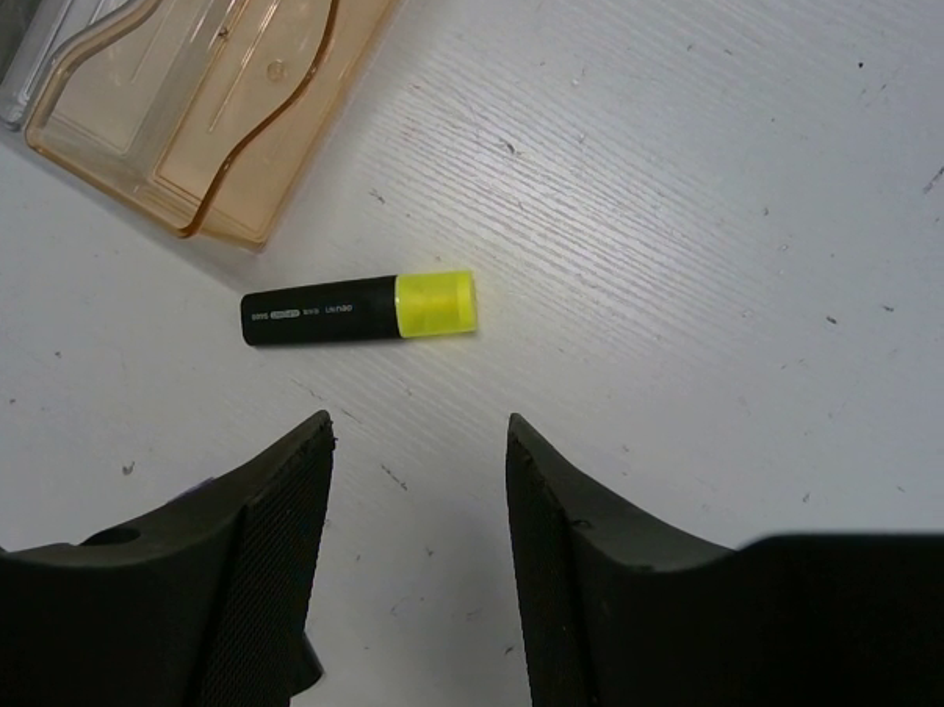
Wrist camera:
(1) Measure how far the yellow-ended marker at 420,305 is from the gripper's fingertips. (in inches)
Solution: 4.5 in
